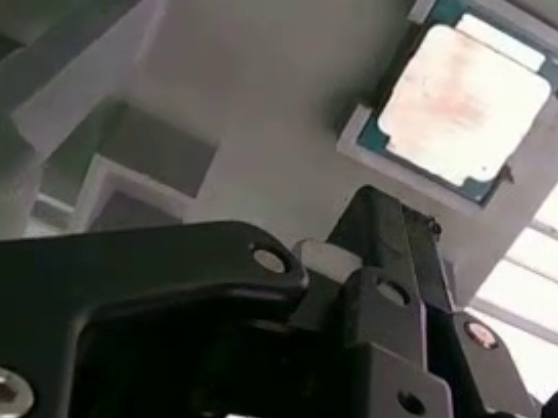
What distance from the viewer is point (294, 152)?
27.9 cm

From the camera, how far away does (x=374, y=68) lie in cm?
26.4

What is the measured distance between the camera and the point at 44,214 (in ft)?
1.015

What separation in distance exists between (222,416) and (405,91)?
159mm

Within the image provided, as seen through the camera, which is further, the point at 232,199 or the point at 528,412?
the point at 232,199

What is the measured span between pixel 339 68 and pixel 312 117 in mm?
19

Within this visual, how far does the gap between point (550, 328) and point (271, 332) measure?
0.225m

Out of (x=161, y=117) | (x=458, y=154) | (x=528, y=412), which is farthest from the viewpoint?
(x=161, y=117)

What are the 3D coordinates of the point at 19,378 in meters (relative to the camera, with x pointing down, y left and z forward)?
(0.016, 0.024, 0.076)

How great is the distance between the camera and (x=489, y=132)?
0.253 meters

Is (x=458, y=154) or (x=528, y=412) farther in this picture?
(x=458, y=154)

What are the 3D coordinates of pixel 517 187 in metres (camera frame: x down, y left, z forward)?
(-0.007, -0.082, 0.275)

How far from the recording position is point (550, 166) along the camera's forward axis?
271 millimetres

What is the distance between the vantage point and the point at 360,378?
0.308ft

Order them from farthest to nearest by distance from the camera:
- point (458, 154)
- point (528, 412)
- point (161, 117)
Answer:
point (161, 117), point (458, 154), point (528, 412)

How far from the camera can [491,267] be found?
0.959 feet

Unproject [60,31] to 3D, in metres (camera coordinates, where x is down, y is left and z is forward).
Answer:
(-0.041, 0.051, 0.196)

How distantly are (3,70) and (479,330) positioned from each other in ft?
0.348

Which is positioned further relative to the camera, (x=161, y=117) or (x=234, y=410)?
(x=161, y=117)

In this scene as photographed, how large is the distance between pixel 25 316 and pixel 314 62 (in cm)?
19.3

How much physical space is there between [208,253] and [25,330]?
3.3 centimetres

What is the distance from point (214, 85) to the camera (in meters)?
0.272

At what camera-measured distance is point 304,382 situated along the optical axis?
0.367 feet
